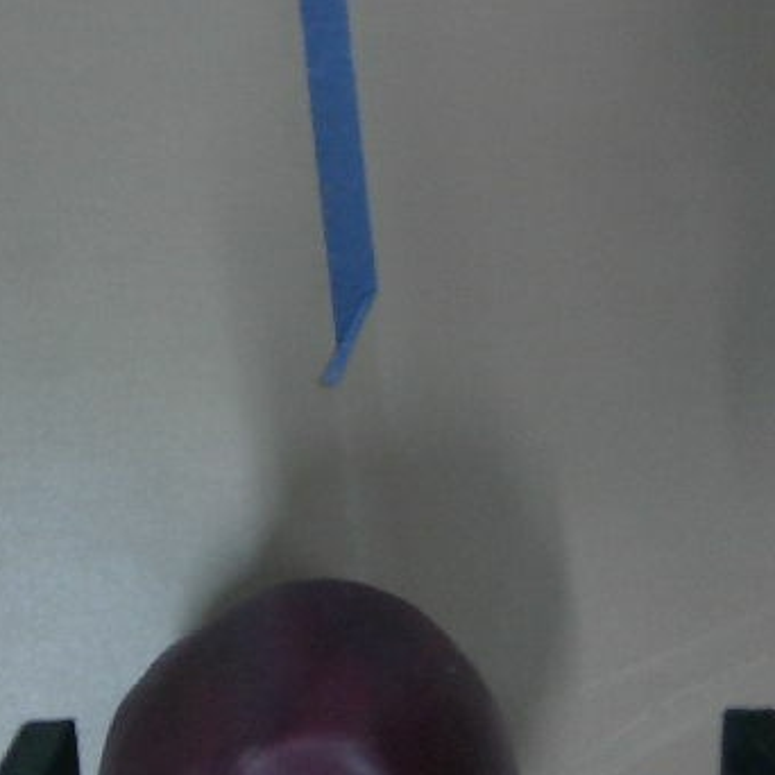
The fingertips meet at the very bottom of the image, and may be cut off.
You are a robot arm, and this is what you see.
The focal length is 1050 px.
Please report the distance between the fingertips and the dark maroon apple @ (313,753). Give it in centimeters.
1.2
